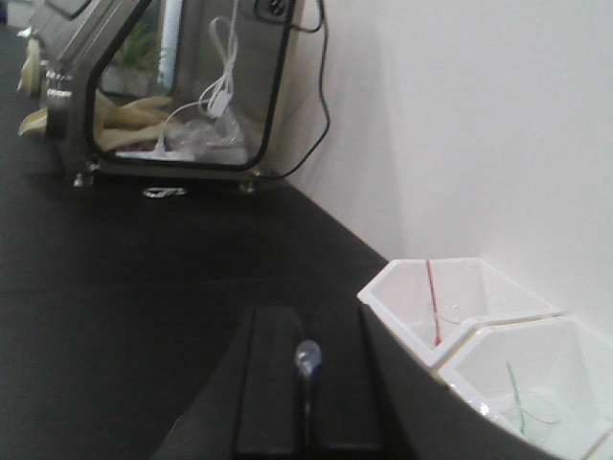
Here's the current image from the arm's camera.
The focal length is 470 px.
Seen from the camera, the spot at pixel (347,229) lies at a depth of 107cm.
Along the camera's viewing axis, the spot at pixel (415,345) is 60cm out.
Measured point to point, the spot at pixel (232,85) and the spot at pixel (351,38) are 29cm apart.
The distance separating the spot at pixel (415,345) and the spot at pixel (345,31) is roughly 76cm.
